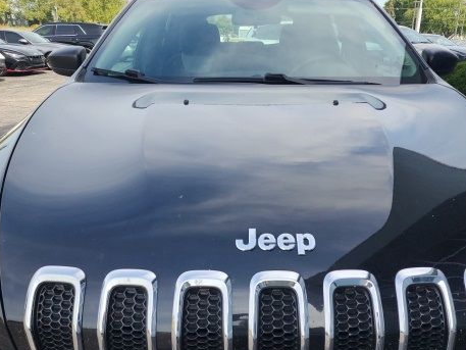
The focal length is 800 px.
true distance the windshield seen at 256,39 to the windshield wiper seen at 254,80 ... 0.31 m.
